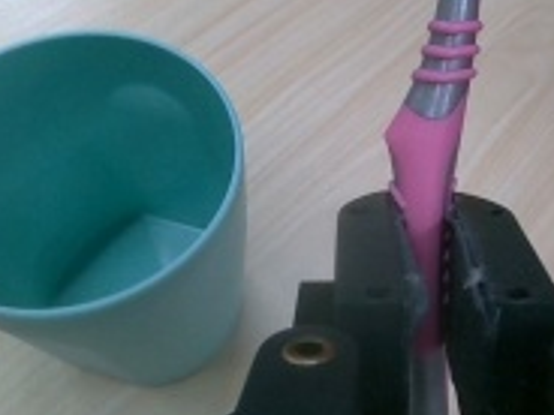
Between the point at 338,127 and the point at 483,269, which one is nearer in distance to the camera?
the point at 483,269

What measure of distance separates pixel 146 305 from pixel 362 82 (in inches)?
7.38

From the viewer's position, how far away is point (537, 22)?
0.332 m

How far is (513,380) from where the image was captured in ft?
0.247

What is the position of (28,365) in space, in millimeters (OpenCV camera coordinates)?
(-89, 58, 250)

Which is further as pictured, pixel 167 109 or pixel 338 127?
pixel 338 127

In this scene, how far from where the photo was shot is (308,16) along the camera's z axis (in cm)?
33.4

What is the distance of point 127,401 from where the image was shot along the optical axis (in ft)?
0.798

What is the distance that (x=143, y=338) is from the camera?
18.4cm

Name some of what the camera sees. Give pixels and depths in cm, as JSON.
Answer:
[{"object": "pink handle", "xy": [429, 154], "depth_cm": 10.1}, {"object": "mug", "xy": [67, 209], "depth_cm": 24.5}]

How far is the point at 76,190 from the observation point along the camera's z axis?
24.2 centimetres

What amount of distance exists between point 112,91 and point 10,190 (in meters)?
0.046

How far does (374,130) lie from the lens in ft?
0.982

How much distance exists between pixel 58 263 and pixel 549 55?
0.821ft

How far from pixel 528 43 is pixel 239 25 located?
14.8 centimetres

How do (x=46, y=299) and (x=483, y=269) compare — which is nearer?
(x=483, y=269)

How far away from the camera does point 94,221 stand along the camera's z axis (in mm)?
260

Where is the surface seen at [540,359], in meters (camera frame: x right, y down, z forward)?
(0.031, 0.018, 0.073)
